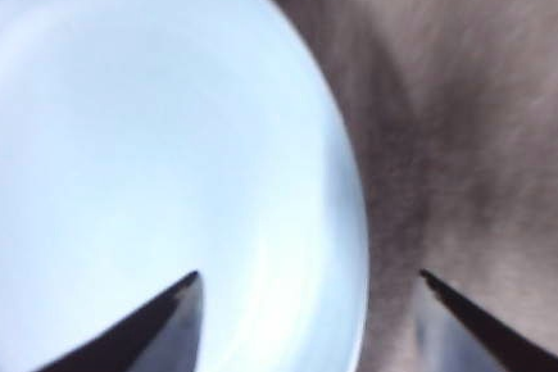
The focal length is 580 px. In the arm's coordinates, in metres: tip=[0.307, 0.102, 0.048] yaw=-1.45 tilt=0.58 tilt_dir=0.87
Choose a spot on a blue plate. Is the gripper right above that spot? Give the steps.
Blue plate: pixel (109, 162)
Going straight down, the gripper lands at: (373, 265)
Error right in the picture ~ -0.101 m
Error up in the picture ~ 0.032 m
Picture right, in the arm's axes = (cos(yaw), sin(yaw)) = (cos(-1.45), sin(-1.45)) = (0.121, -0.993)
Picture up, in the arm's axes = (-sin(yaw), cos(yaw)) = (0.993, 0.121)
Move = error right * picture right + error up * picture up = -0.101 * (0.121, -0.993) + 0.032 * (0.993, 0.121) = (0.020, 0.104) m
Goal = tip + move = (0.307, 0.102) + (0.020, 0.104) = (0.327, 0.206) m
Distance to move = sqrt(0.020**2 + 0.104**2) = 0.106 m
Lined up (within 0.02 m)? 0.106 >= 0.02, so no
